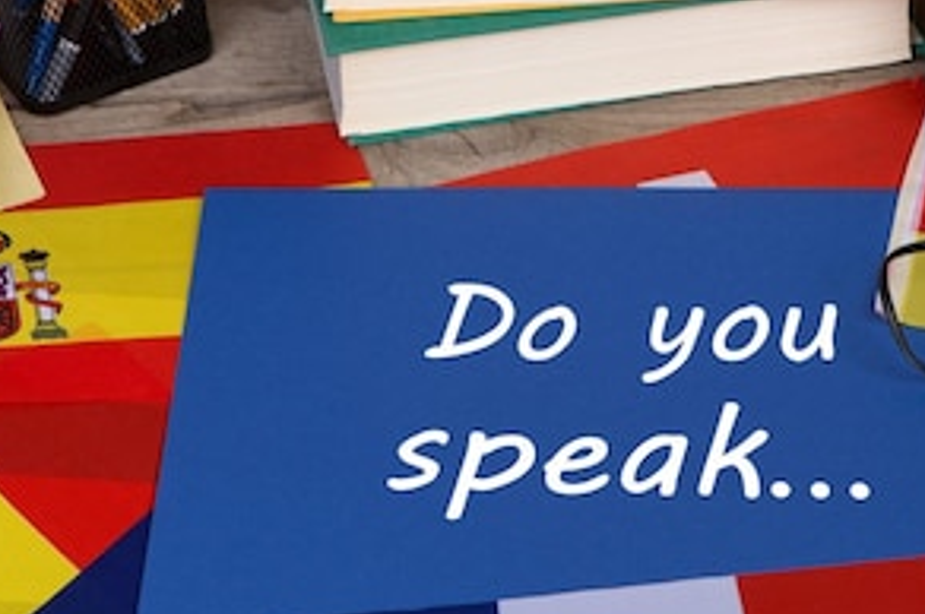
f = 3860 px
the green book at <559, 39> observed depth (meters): 1.33
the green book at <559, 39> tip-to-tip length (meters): 0.20
